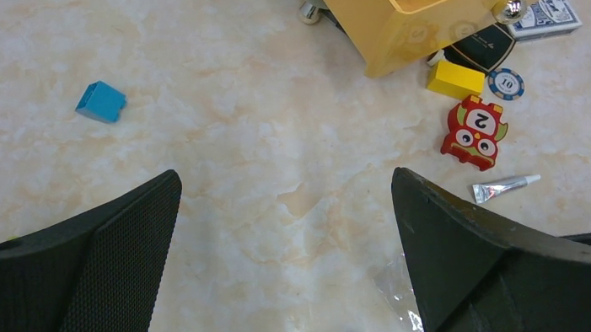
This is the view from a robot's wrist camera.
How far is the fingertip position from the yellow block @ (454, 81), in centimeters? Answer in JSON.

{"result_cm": 29.7}

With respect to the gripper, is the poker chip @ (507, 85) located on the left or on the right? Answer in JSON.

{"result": "right"}

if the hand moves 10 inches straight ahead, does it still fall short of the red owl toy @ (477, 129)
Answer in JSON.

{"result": false}

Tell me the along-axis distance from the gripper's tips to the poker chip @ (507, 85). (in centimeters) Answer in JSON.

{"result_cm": 21.7}

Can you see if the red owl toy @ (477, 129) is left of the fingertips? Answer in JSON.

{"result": false}

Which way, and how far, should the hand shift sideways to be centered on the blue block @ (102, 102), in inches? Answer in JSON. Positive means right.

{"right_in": -7.1}

